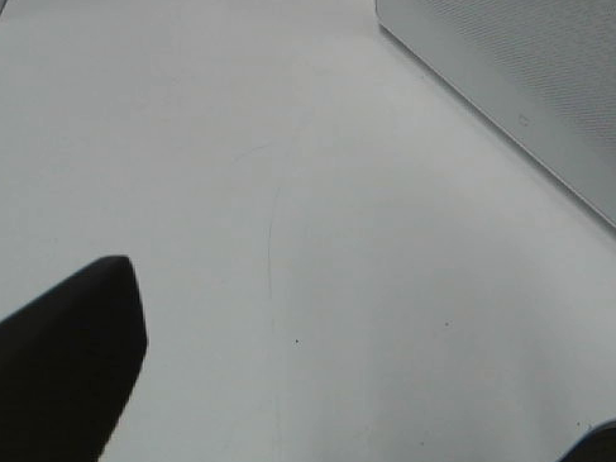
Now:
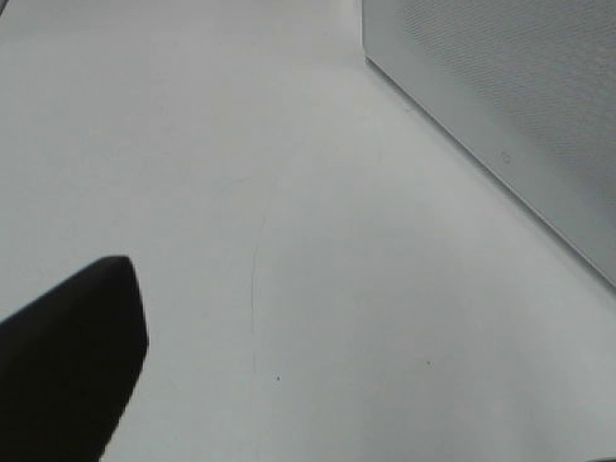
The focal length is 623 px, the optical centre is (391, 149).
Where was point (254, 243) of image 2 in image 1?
[273, 212]
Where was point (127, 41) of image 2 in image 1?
[139, 14]
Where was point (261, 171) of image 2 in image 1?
[277, 141]
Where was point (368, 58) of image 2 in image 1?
[382, 26]
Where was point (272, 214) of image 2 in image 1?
[289, 183]
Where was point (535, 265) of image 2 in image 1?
[554, 229]
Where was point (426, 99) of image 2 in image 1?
[441, 66]
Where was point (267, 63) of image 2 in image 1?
[280, 34]
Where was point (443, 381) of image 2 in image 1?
[463, 344]
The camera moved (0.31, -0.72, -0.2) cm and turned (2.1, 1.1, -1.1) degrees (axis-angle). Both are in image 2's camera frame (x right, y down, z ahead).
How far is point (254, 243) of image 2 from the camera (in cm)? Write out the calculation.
Match in image 1: (273, 212)
Lens distortion: small
Without the rotation = (273, 212) rotated by (-2.1, -1.1, 1.1) degrees = (259, 233)
Parallax in y = 233 - 243 = -10 px
Pixels from centre = 233 - 149 = 84 px
Depth = (focal length * move down - pixels from centre * move ahead) / parallax = (623 * (-0.72) - 84 * (-0.2)) / (-10) = (-448.56 - (-16.8)) / (-10) = -431.76 / (-10) = 43.2 cm
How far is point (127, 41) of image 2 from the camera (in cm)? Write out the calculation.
Match in image 1: (139, 14)
Lens distortion: small
Without the rotation = (139, 14) rotated by (-2.1, -1.1, 1.1) degrees = (129, 32)
Parallax in y = 32 - 41 = -9 px, too small to triangulate
Depth by eye ~ 58.6 cm
